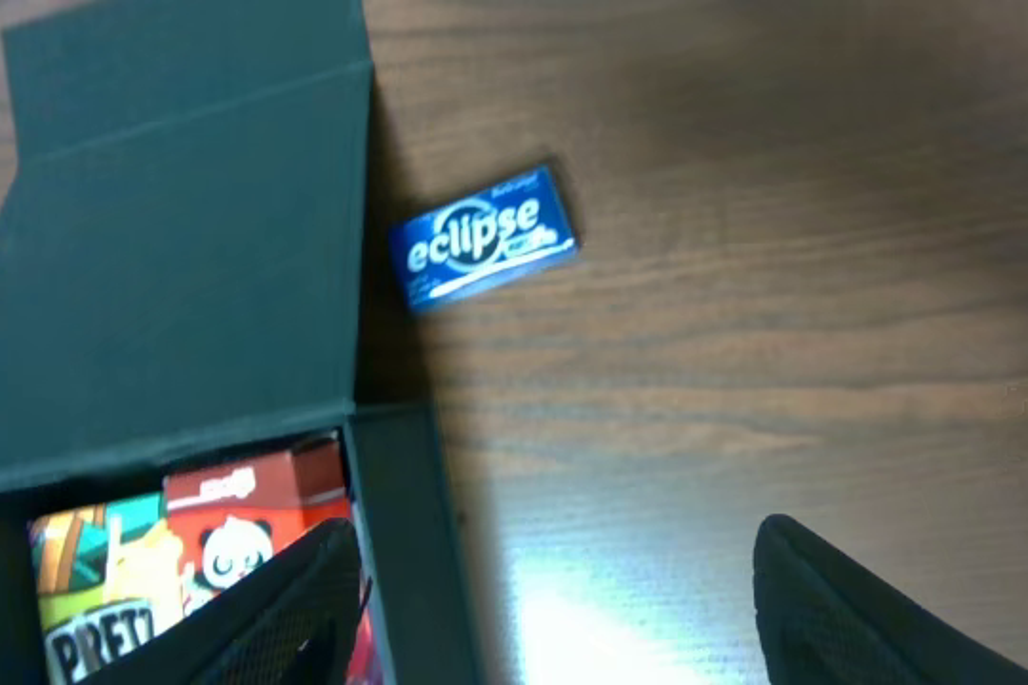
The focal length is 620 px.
For a 2 centimeters opening, is the blue Eclipse pack narrow enough?
Answer: no
How long is the blue Eclipse pack? (in cm)
Answer: 7.8 centimeters
Camera distance of the box at (151, 330)? (in cm)
Answer: 24.7 centimeters
